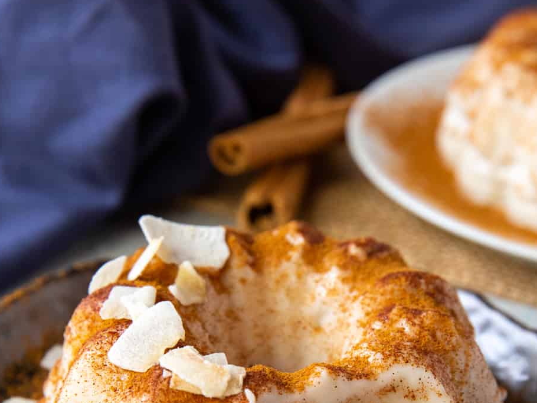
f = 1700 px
Query: the toasted coconut chip located at (187, 241) how wide
Use mm. Number only.
Result: 9
Query: What's the camera's distance to the cinnamon stick located at (284, 176)? Use mm. Number only.
Result: 533
Query: What's the distance to the toasted coconut chip located at (187, 241) from the camera position? Use mm. Number only.
Result: 384
Query: How much length does the toasted coconut chip located at (187, 241) have? Use mm. Number only.
Result: 21
